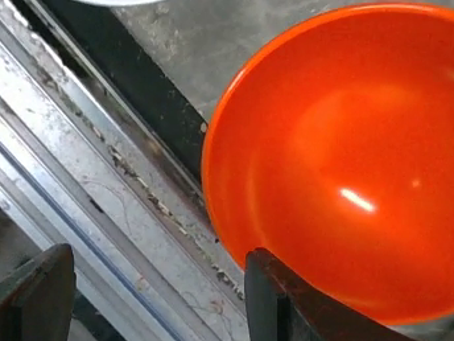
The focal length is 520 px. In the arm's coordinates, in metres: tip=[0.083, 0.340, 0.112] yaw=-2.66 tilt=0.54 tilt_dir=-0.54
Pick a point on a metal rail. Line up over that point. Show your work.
Metal rail: at (77, 185)
Where the gripper would land: (205, 195)
Gap right in the picture ≈ -0.083 m
Gap up in the picture ≈ -0.031 m
Picture right, in the arm's axes = (cos(yaw), sin(yaw)) = (cos(-2.66), sin(-2.66)) = (-0.886, -0.463)
Picture up, in the arm's axes = (-sin(yaw), cos(yaw)) = (0.463, -0.886)
Move = gap right × picture right + gap up × picture up = -0.083 × (-0.886, -0.463) + (-0.031) × (0.463, -0.886) = (0.059, 0.066) m
Target = tip + move = (0.083, 0.340) + (0.059, 0.066) = (0.142, 0.406) m
Length of the move = √(0.059² + 0.066²) = 0.089 m
Lined up already (within 0.02 m)? 0.089 ≥ 0.02, so no
